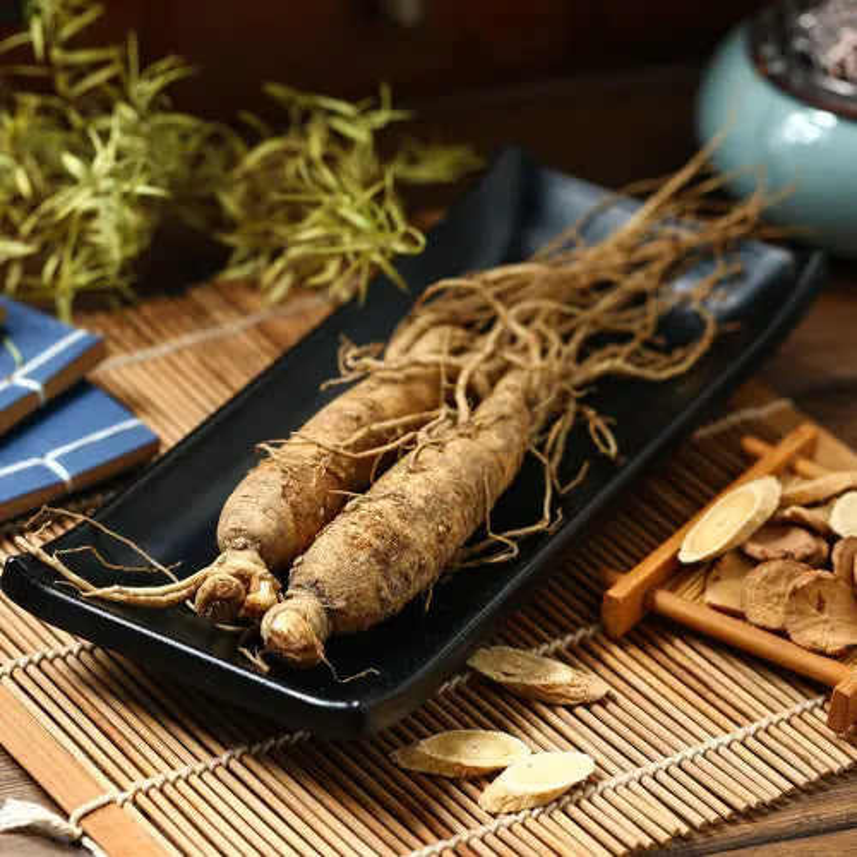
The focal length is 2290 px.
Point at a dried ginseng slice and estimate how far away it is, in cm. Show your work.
Location: (537, 676)
Endpoints: (470, 659), (604, 695)
Apparent span = √((604 - 470)² + (695 - 659)²) = 139 px
True span ≈ 3.5 cm
Depth = focal length · true span / apparent span = 2290 · 3.5 / 139 = 57.7 cm
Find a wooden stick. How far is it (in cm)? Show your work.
Location: (667, 552)
Endpoints: (602, 621), (811, 424)
Apparent span = √((811 - 602)² + (621 - 424)²) = 287 px
True span ≈ 7.4 cm
Depth = focal length · true span / apparent span = 2290 · 7.4 / 287 = 59.0 cm
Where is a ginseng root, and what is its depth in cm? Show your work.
Location: (316, 480)
Endpoints: (199, 611), (449, 326)
Apparent span = √((449 - 199)² + (611 - 326)²) = 379 px
True span ≈ 9.6 cm
Depth = focal length · true span / apparent span = 2290 · 9.6 / 379 = 58.0 cm
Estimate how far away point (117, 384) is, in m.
0.679
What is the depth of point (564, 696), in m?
0.570
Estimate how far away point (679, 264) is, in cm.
71.5
